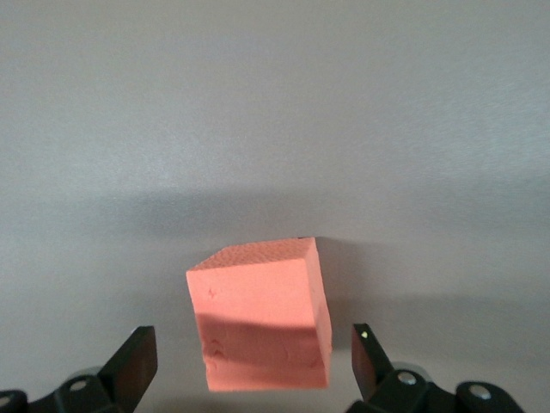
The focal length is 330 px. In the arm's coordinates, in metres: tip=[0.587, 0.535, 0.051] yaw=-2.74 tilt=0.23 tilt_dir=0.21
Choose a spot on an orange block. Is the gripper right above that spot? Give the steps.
Orange block: at (262, 314)
Where the gripper would land: (255, 329)
Gap right in the image ≈ 0.007 m
Gap up in the image ≈ 0.011 m
Image right, in the arm's axes = (cos(yaw), sin(yaw)) = (cos(-2.74), sin(-2.74)) = (-0.920, -0.391)
Image up, in the arm's axes = (-sin(yaw), cos(yaw)) = (0.391, -0.920)
Move = gap right × image right + gap up × image up = 0.007 × (-0.920, -0.391) + 0.011 × (0.391, -0.920) = (-0.002, -0.013) m
New position = tip + move = (0.587, 0.535) + (-0.002, -0.013) = (0.585, 0.522) m
Length of the move = √((-0.002)² + (-0.013)²) = 0.013 m
Lined up (within 0.02 m)? 0.013 < 0.02, so yes
